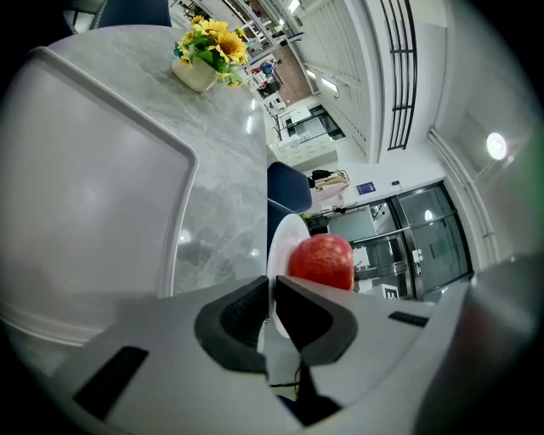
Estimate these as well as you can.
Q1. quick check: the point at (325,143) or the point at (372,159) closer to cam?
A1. The point at (372,159)

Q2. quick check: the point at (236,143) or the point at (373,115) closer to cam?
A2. The point at (236,143)

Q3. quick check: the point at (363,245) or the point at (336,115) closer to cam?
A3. The point at (363,245)

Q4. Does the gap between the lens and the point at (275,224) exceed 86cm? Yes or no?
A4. No

